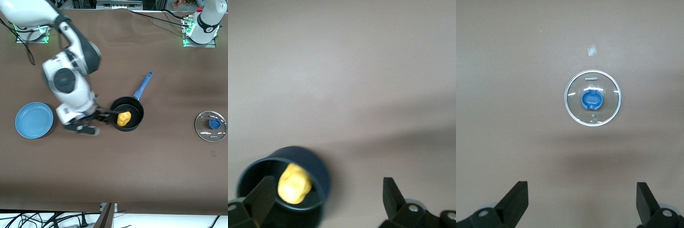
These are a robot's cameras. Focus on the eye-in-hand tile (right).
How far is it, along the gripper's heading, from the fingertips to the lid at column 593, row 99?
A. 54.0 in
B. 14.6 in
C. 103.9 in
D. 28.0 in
B. 14.6 in

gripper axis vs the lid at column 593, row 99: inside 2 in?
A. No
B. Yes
A. No

